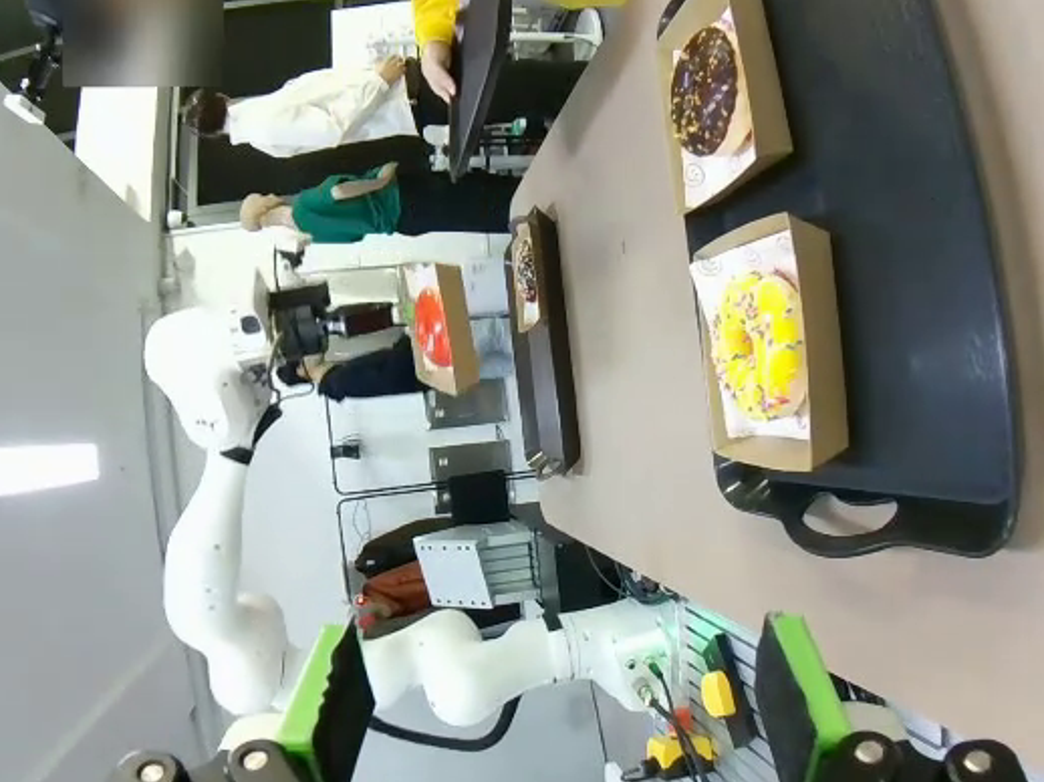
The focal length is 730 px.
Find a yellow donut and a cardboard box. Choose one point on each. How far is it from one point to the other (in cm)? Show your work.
Yellow donut: pixel (756, 335), depth ≈ 43.0 cm
Cardboard box: pixel (434, 305), depth ≈ 74.2 cm
Gap across the image ≈ 25.4 cm
Depth gap = 74.2 − 43.0 = 31.2 cm
Straight-line distance = √(gap across the image² + depth gap²) = √(25.4² + 31.2²) = 40.2 cm
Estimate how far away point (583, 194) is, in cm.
86.0
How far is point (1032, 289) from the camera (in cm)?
25.7
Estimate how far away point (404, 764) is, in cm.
428.1
